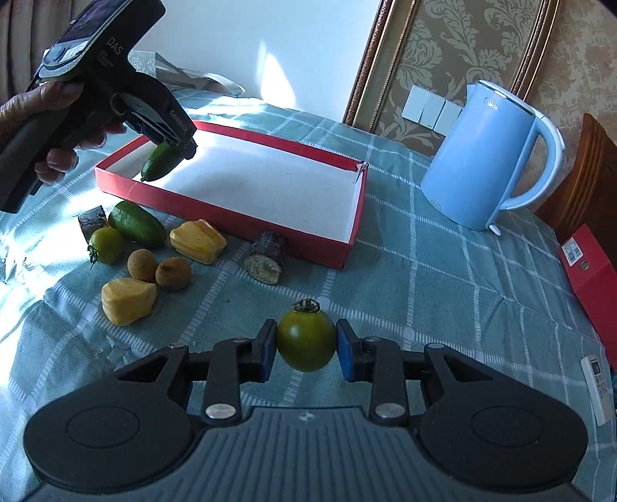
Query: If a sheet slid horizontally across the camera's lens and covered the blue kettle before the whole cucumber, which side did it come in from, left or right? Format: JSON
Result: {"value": "right"}
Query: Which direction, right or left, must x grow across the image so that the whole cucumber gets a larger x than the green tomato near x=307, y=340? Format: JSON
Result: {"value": "left"}
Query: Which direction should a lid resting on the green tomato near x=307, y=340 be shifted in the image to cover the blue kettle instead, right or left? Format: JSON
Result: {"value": "right"}
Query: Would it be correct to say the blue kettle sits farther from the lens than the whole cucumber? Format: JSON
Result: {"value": "yes"}
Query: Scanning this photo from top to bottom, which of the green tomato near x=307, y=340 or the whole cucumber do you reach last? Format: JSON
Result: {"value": "the green tomato"}
